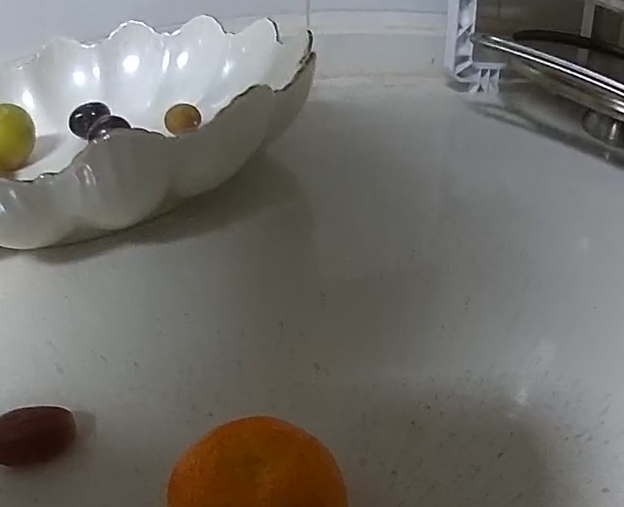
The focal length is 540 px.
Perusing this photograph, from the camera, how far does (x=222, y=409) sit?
0.572 feet

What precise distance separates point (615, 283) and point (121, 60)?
0.381 meters

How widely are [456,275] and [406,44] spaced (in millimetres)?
316

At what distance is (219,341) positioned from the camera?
0.202m

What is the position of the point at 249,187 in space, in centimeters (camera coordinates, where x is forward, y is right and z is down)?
(30.3, -3.4, -3.8)

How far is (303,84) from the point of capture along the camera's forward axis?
0.272 meters

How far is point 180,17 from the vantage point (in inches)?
16.98

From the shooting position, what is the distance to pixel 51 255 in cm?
25.6

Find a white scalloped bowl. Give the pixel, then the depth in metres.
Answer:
(115,200), 0.221 metres

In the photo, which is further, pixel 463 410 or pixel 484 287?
pixel 484 287

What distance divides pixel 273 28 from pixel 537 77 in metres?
0.181

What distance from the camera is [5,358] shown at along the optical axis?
19.6cm

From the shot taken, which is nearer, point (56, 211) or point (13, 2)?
point (56, 211)

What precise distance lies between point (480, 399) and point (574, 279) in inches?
3.94

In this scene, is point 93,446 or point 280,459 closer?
point 280,459

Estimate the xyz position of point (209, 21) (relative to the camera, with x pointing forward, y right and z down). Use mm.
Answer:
(398, -75, -189)

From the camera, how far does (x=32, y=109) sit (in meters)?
0.384

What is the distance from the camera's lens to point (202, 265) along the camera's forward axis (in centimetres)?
24.2
